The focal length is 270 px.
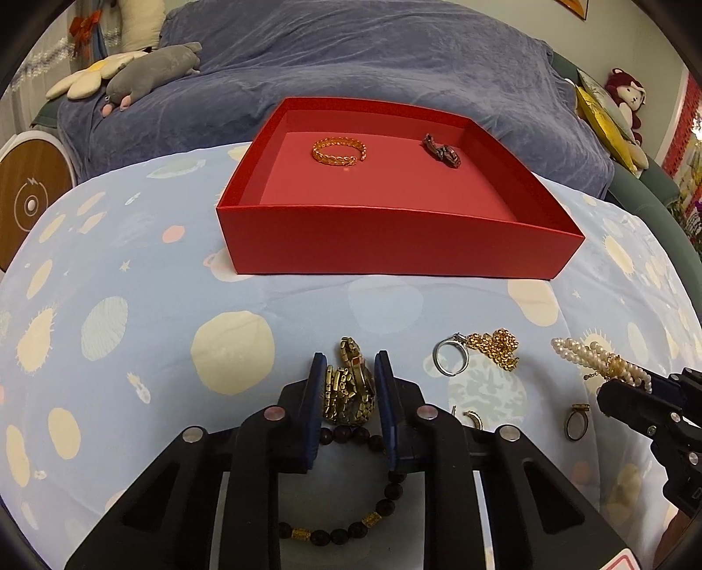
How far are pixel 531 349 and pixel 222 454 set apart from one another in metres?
0.17

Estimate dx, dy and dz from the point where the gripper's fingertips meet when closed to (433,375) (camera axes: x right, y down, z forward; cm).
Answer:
(4.2, 0.7, 0.0)

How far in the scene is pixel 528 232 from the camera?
5.45 inches

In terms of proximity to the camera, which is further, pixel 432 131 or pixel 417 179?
pixel 432 131

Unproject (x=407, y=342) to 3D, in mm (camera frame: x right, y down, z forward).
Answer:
(29, 25, 141)

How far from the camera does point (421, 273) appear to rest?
0.17m

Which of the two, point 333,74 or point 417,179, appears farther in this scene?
point 333,74

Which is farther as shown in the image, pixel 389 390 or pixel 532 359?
pixel 532 359

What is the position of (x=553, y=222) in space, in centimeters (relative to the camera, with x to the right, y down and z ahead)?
(16.6, -6.0, 17.5)

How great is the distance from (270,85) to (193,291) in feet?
2.38

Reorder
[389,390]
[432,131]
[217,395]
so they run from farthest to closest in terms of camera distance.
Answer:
[432,131], [217,395], [389,390]

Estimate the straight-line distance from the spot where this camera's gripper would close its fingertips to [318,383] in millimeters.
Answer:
35

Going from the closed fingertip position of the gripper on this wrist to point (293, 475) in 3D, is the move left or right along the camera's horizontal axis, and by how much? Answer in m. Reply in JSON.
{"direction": "left", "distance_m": 0.025}

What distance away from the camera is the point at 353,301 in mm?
153

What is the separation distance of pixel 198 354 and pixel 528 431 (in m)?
0.18

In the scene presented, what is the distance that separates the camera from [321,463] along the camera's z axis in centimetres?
10.1

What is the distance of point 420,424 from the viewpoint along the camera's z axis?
2.86 inches

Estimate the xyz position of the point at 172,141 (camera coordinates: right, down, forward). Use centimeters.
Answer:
(-53.9, -46.0, 58.5)

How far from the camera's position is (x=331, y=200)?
0.684ft

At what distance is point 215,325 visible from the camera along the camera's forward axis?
0.14m

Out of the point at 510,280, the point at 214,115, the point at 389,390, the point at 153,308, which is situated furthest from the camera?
the point at 214,115

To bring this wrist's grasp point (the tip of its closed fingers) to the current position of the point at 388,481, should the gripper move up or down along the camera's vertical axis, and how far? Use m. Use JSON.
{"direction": "down", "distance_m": 0.047}

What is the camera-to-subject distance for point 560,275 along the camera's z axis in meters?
0.19

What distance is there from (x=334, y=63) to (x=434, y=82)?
368 millimetres

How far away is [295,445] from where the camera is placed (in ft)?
0.22

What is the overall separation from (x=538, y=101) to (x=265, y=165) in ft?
4.26

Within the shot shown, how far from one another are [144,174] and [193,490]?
0.34 meters
